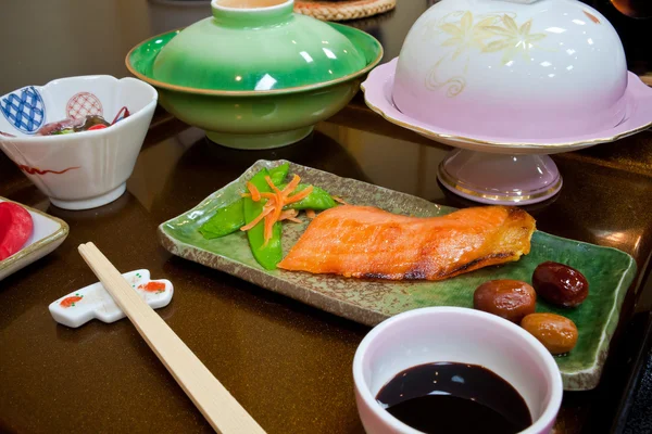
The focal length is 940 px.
**Does the ceramic bowl rim at pixel <253, 91> lie beyond 100 centimeters of the camera? True or false?**
false

**Find the distance between the snow pea pod at pixel <236, 211> and the camera.**
50.9 centimeters

**Is the brown pickled plum at pixel <505, 298> more than 100 centimeters from where the picture was taken? True or false?**
false

**how far is the ceramic bowl rim at pixel <253, 91> from the brown pickled plum at pixel <505, 298> in real life**
21.5 centimeters

**how far apart the grilled salmon fillet at pixel <409, 242> and the snow pea pod at pixel <236, 211>**
10.1 centimeters

**Between the green rectangular ceramic plate at pixel <413, 294> and the white chopstick rest at pixel <105, 304>, how far is it?**
14.5 centimeters

**Tell me the distance from the viewpoint to the grilled salmon fillet at pixel <409, 242>.**
46.4 centimeters

